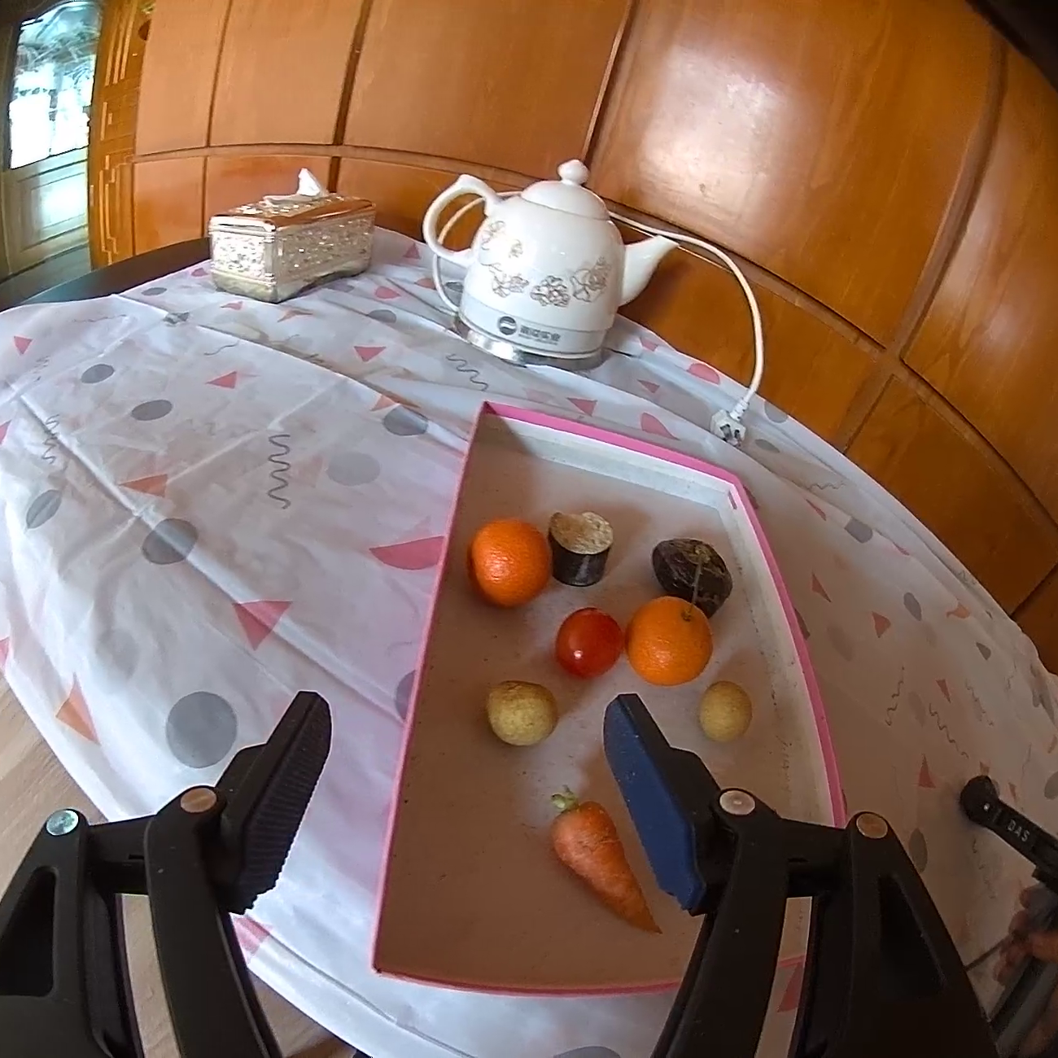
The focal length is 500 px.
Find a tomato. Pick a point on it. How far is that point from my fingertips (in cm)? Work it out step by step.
Where the fingertips would meet: at (464, 696), depth: about 13.1 cm
Tomato: at (589, 641), depth: about 19.8 cm
Ahead = object depth - fingertip depth = 19.8 - 13.1 = 6.7 cm
Right of the fingertips: about 5.1 cm
Down from the fingertips: about -0.4 cm
Straight-line distance = sqrt(ahead^2 + right^2 + down^2) = sqrt(6.7^2 + 5.1^2 + (-0.4)^2) = 8.4 cm
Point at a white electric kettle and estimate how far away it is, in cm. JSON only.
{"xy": [544, 264], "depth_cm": 35.8}
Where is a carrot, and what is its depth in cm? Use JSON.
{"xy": [600, 855], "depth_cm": 14.3}
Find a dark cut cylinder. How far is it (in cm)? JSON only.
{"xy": [581, 548], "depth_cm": 23.2}
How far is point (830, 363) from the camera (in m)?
0.392
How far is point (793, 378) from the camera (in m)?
0.427
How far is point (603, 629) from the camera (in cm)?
20.1
